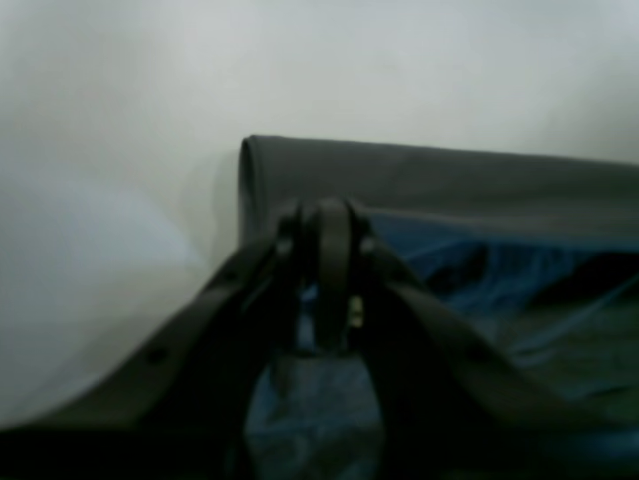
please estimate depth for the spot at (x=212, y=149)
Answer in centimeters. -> 18.5
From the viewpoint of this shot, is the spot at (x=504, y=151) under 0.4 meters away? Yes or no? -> yes
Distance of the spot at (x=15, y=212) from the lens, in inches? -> 6.3
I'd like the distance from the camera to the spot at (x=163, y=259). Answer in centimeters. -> 17.7
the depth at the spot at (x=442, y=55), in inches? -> 8.9
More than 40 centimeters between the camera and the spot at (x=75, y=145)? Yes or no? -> no
